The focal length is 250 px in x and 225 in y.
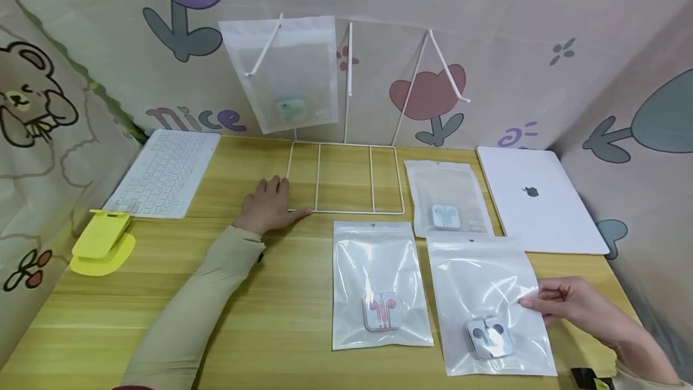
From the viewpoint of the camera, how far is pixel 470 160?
63.6 cm

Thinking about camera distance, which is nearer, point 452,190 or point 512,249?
point 512,249

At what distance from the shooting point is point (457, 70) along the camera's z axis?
1.520 ft

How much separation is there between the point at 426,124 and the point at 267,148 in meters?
0.377

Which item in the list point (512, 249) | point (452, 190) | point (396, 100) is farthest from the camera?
point (452, 190)

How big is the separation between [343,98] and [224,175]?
0.309m

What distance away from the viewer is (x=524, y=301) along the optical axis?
1.291 ft

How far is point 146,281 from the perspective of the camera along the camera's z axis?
1.360 ft

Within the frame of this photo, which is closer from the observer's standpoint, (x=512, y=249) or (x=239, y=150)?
(x=512, y=249)

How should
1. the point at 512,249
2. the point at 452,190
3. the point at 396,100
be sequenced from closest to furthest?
the point at 512,249
the point at 396,100
the point at 452,190

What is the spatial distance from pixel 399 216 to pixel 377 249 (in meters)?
0.100

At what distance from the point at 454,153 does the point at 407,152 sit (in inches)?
4.94

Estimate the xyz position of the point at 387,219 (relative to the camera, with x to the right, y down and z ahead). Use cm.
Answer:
(7.1, 5.8, 52.4)

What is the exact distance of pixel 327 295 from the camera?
17.17 inches

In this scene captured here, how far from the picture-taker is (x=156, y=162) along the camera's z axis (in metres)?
0.537

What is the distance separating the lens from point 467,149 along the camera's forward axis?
652 mm

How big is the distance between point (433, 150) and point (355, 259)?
371 millimetres

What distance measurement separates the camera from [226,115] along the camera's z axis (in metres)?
0.548

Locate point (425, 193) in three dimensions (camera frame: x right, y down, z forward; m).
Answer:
(0.159, -0.002, 0.554)

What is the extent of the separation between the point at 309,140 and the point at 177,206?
0.315 meters

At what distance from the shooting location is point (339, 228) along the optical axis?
0.495 metres

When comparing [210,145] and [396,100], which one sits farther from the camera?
[210,145]

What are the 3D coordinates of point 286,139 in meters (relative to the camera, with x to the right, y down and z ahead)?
(-0.163, -0.147, 0.609)
